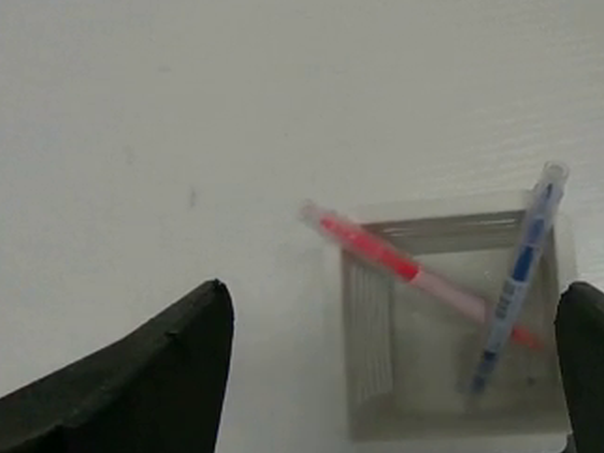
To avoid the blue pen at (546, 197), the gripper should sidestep left.
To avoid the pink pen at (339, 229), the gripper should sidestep right.
